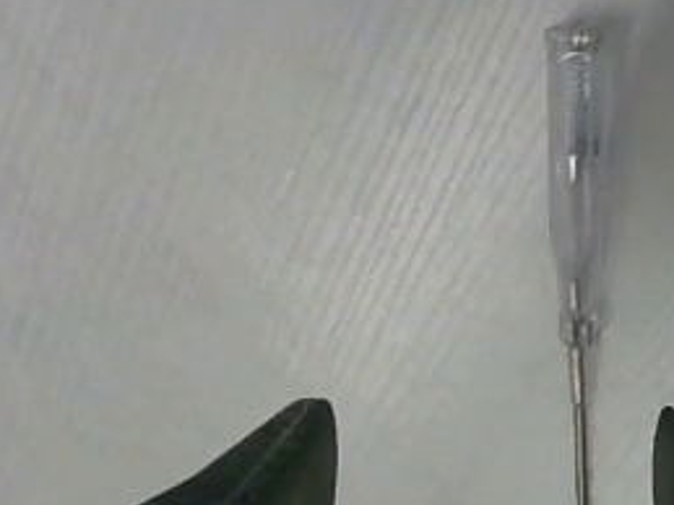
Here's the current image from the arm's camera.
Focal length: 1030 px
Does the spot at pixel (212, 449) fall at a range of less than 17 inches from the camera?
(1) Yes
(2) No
1
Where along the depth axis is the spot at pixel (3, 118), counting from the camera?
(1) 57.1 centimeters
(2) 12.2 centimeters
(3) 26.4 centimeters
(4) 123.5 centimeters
3
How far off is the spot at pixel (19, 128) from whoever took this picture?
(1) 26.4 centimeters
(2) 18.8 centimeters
1
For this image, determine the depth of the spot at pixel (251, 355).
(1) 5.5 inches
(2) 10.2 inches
2
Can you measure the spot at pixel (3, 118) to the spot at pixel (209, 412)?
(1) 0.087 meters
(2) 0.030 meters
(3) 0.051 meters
1
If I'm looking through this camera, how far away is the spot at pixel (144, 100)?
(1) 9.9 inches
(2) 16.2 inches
1
